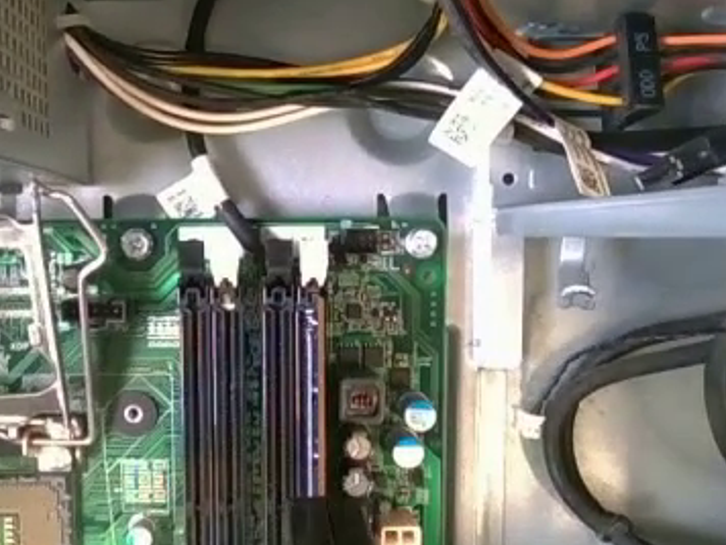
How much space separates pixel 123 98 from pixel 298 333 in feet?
0.231

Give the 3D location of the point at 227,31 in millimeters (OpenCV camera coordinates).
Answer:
(-35, -62, 208)

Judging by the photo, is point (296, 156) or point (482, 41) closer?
point (482, 41)

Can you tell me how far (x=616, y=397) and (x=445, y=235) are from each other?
0.235 feet

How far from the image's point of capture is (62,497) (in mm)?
196

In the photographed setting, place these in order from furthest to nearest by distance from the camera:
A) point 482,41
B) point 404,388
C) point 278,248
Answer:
point 404,388 > point 278,248 > point 482,41

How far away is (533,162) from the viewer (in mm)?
215

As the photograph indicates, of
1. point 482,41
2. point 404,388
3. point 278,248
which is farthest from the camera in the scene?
point 404,388

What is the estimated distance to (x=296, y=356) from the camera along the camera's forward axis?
0.200 meters

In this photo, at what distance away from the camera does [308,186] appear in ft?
0.698

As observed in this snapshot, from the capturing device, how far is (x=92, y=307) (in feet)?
0.617

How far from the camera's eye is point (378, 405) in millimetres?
202

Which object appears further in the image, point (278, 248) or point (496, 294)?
point (496, 294)

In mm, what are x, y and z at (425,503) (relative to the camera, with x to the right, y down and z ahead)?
(16, 60, 212)

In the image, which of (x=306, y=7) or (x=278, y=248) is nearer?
(x=278, y=248)

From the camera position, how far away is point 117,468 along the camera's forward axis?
200 mm

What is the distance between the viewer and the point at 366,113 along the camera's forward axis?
21.4 centimetres

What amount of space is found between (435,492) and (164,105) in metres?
0.120

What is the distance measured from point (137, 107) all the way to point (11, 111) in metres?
0.051

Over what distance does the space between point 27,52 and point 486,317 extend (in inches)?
5.10

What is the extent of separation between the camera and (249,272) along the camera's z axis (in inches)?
7.65

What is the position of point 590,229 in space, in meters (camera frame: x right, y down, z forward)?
(0.041, -0.008, 0.153)
